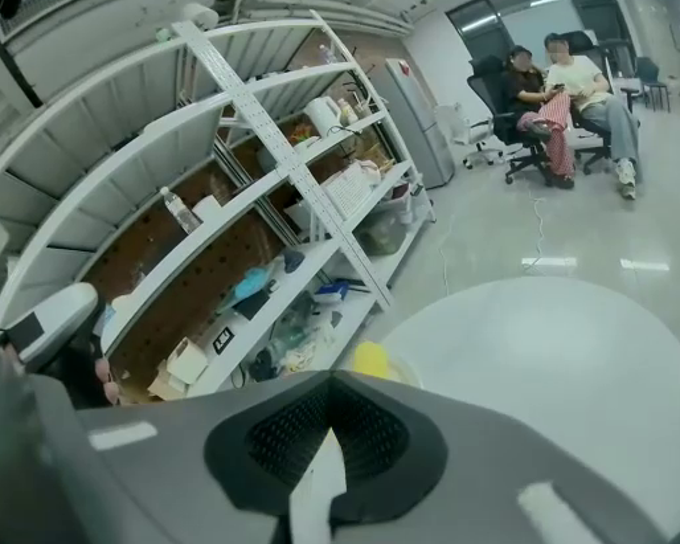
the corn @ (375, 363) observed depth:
239mm
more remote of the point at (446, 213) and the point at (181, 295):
the point at (446, 213)
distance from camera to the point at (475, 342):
222mm
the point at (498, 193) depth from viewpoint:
1370mm
